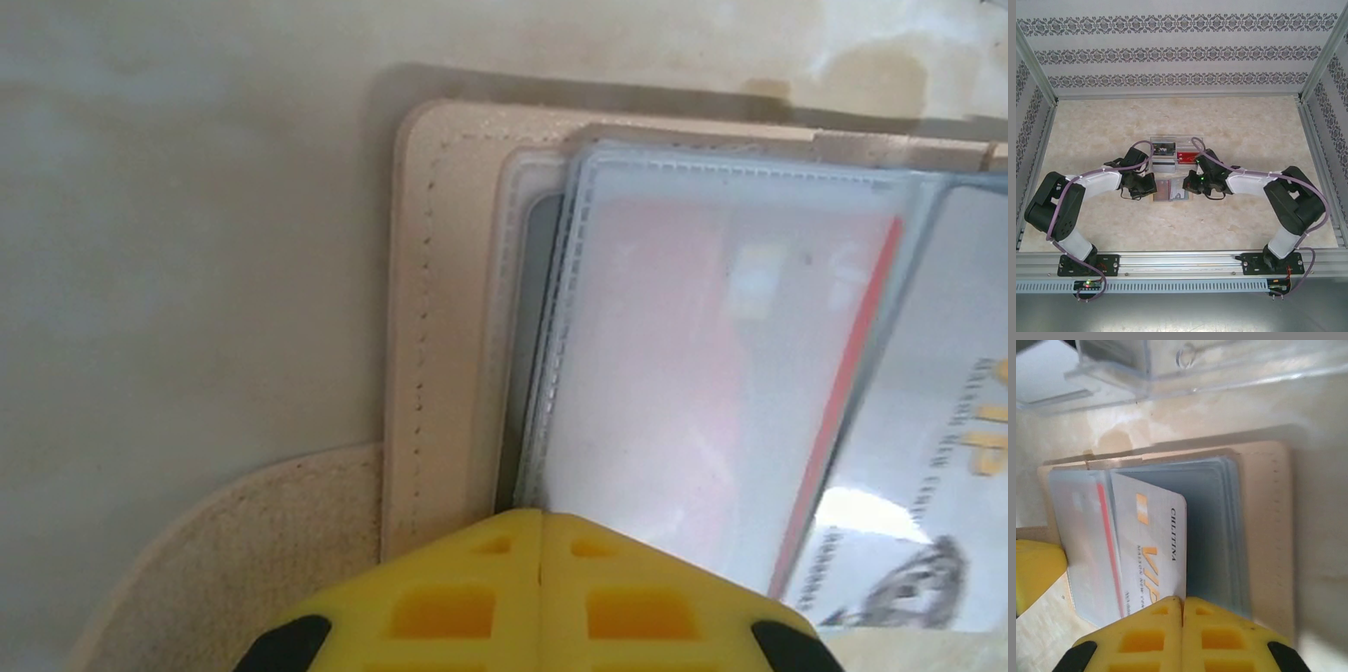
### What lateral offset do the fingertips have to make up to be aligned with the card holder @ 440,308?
0.012 metres to the left or so.

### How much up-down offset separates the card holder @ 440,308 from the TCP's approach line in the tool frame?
Offset is 0.035 metres up.

